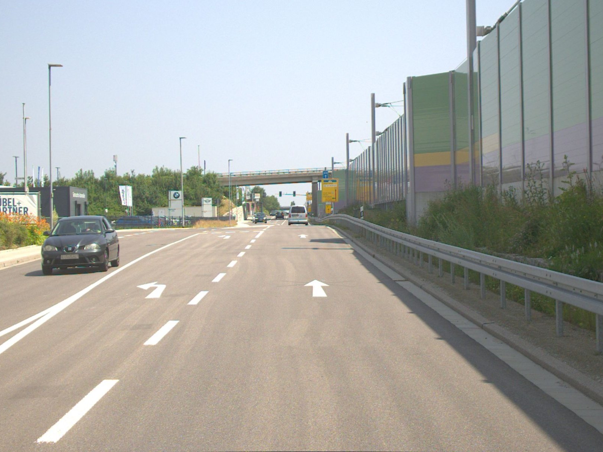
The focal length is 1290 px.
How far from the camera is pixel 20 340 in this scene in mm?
15730

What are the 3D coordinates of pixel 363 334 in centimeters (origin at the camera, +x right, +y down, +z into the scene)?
(76, 132, 1587)

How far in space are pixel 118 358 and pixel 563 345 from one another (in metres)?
4.81

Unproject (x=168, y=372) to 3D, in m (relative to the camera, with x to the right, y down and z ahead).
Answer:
(-1.25, 1.37, 12.17)

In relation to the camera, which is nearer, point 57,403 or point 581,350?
point 57,403

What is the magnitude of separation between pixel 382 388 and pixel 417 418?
1674mm

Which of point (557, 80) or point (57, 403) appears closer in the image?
point (57, 403)

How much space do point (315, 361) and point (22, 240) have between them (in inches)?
1470

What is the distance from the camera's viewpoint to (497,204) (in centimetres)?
3322

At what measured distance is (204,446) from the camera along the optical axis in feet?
27.7

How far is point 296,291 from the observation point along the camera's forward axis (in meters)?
23.5

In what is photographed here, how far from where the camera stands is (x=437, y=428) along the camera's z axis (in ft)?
29.8

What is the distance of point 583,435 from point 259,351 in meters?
5.56

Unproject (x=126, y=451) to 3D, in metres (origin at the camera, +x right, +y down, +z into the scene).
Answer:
(-1.11, 1.42, 8.19)

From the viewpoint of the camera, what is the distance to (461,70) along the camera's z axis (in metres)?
49.2

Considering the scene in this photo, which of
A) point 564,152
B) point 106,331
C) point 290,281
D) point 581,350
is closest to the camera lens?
point 581,350

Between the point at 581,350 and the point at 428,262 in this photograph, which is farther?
the point at 428,262

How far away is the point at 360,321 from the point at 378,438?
885cm

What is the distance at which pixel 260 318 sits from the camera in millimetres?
17957

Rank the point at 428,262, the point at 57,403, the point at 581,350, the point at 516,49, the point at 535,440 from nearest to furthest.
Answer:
1. the point at 535,440
2. the point at 57,403
3. the point at 581,350
4. the point at 428,262
5. the point at 516,49

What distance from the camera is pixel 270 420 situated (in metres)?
9.44

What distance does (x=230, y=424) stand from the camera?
923 cm

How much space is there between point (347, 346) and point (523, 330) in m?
2.51
